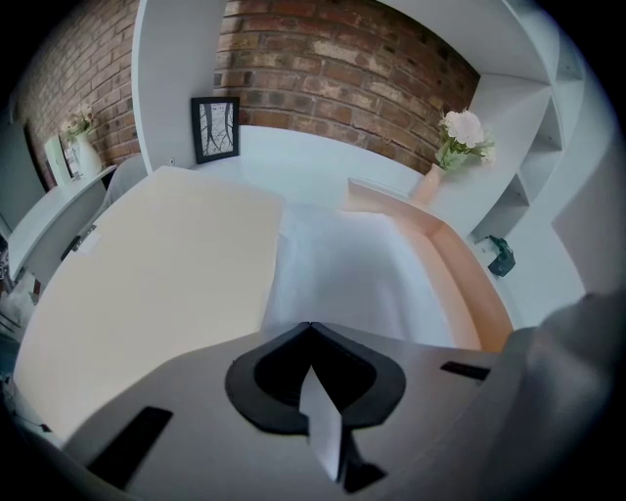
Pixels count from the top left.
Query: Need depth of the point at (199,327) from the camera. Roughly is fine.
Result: about 0.11 metres
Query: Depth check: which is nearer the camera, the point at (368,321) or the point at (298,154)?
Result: the point at (368,321)
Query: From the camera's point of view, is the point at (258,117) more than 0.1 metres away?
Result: yes
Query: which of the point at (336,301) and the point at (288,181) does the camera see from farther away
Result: the point at (288,181)
